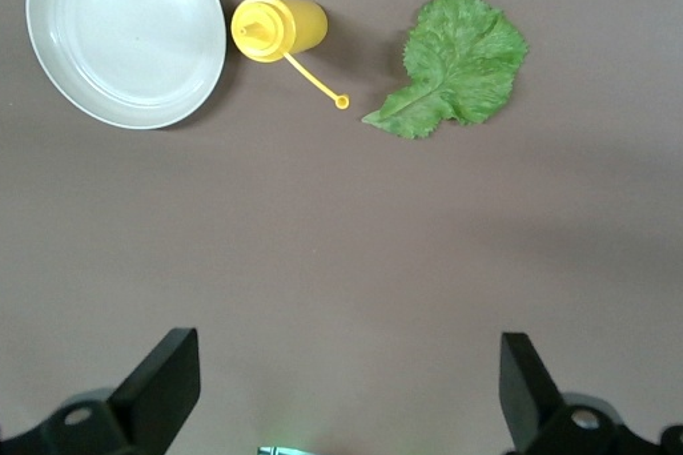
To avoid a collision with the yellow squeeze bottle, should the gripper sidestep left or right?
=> right
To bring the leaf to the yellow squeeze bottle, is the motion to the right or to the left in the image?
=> left
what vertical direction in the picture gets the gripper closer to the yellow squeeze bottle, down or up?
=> up
